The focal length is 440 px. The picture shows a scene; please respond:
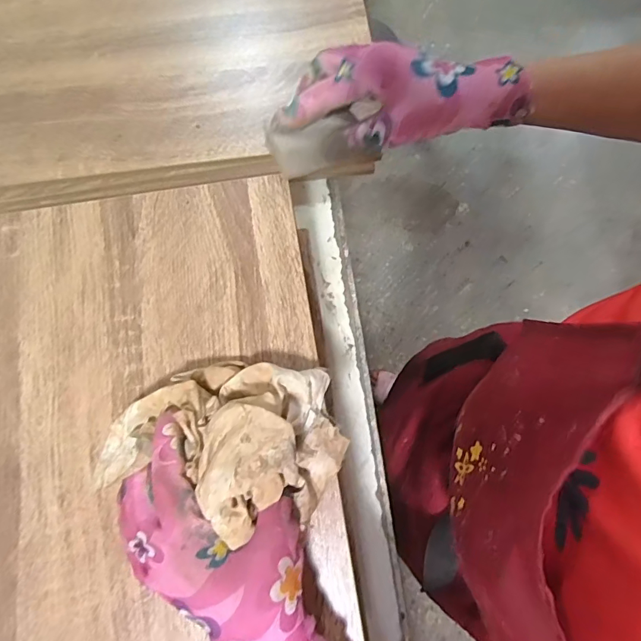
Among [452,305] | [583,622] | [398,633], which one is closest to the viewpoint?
[583,622]

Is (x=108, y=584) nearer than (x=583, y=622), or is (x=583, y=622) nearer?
(x=583, y=622)

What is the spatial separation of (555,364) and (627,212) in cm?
154.0

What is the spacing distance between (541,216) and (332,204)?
1.19m

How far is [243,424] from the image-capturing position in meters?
0.26

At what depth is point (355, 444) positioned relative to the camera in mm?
510

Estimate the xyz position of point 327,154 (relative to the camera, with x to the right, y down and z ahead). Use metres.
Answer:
(0.006, -0.125, 0.328)

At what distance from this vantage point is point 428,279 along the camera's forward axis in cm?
145.9

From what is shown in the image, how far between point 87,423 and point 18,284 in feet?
0.40

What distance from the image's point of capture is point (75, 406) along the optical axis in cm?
33.6

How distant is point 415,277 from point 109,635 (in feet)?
4.25

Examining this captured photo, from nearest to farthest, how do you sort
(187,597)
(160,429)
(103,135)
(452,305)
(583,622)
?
(583,622), (187,597), (160,429), (103,135), (452,305)

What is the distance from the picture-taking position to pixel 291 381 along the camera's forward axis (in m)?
0.30

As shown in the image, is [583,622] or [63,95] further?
[63,95]

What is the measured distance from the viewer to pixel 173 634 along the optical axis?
0.996 feet

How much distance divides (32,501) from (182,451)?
0.13 meters

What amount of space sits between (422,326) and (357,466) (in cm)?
98.4

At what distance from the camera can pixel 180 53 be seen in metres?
0.57

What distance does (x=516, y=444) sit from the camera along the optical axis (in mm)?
274

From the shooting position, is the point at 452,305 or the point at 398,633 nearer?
the point at 398,633

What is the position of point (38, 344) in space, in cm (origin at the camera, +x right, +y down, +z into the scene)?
(-20.9, 1.8, 34.6)

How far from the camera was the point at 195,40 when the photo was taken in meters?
0.58

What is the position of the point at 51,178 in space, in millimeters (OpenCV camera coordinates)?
(-317, -170, 541)
